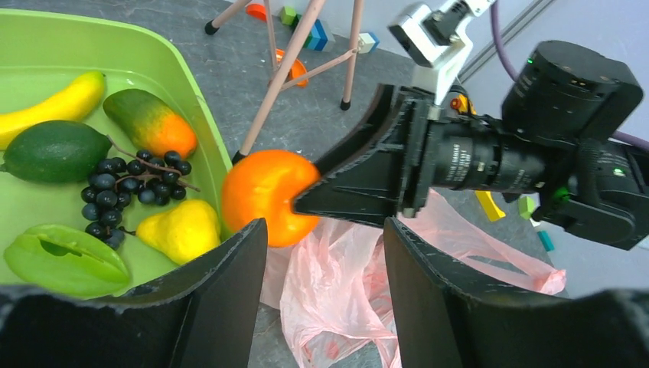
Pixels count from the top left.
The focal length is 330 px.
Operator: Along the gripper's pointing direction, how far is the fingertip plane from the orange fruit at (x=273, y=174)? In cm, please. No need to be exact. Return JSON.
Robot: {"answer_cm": 8}
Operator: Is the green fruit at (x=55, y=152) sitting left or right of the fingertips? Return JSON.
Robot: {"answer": "left"}
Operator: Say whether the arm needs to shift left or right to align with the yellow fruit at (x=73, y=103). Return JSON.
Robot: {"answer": "left"}
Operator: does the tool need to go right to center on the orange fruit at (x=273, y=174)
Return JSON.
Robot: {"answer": false}
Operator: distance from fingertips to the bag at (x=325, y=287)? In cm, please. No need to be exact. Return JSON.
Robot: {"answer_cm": 20}
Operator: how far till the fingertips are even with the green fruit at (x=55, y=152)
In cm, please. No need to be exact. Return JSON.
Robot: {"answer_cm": 15}
